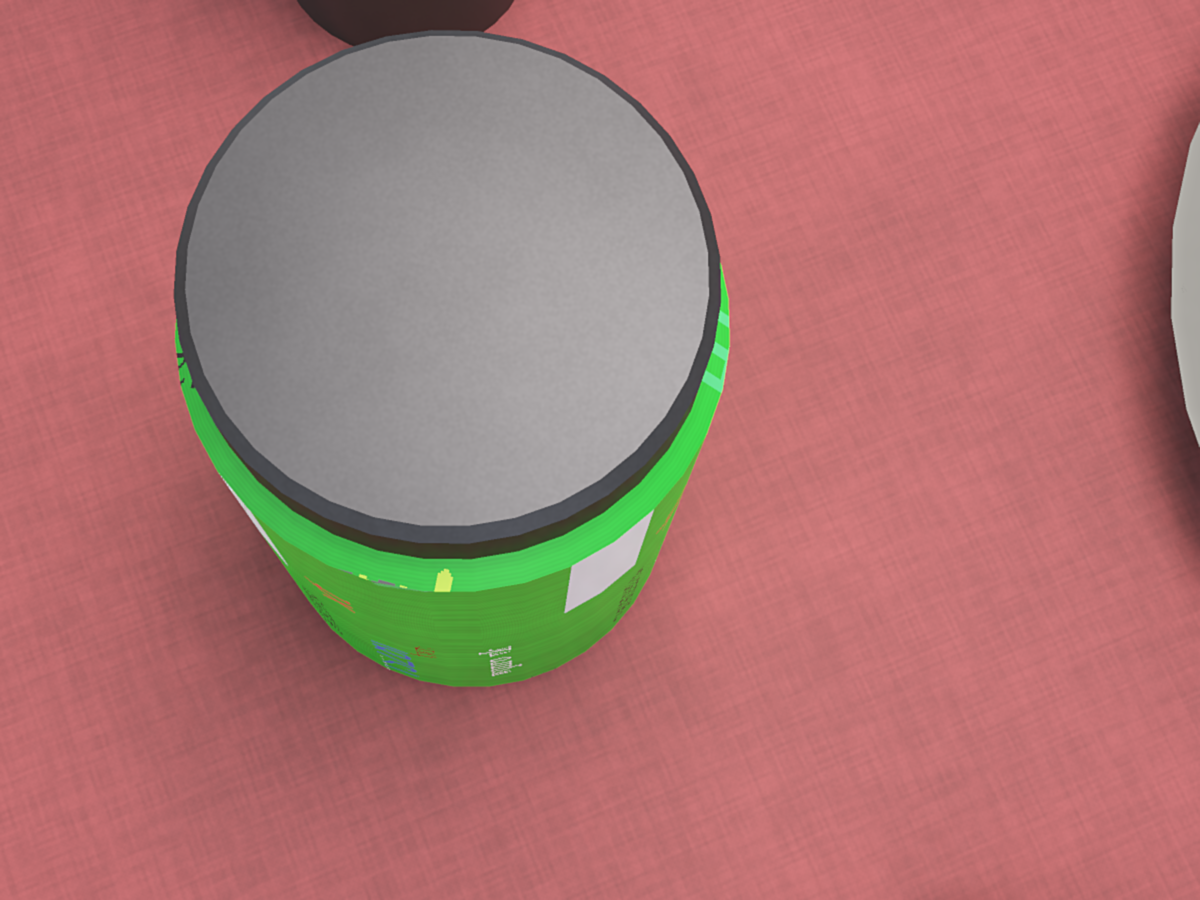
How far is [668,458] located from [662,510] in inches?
0.66

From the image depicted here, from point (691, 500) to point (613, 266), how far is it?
0.462 ft

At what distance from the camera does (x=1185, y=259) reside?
36.7 cm

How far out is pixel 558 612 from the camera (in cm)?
28.1

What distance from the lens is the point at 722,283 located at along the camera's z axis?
25.6 cm

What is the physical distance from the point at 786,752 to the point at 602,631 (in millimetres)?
49

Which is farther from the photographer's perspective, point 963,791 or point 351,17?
point 351,17

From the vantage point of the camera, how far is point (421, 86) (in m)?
0.241

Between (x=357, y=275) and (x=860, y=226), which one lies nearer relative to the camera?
(x=357, y=275)

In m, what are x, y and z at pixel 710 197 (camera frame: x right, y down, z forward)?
(0.026, -0.058, 0.389)

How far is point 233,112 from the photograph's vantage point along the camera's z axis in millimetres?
389

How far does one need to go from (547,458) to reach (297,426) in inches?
1.34

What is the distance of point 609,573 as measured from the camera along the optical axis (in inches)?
10.71

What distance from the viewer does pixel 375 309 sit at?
0.760ft

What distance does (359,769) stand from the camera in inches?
13.84

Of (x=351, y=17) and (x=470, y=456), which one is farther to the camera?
(x=351, y=17)

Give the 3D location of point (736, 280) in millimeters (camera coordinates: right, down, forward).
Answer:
(31, -39, 384)
